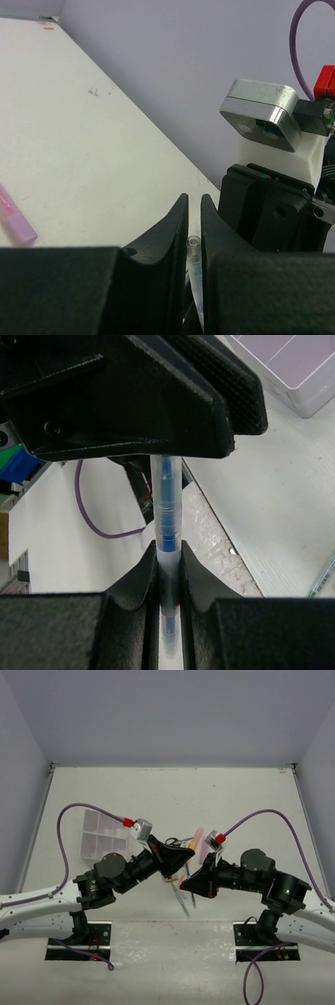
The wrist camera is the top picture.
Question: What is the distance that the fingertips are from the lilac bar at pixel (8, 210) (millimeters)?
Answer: 351 mm

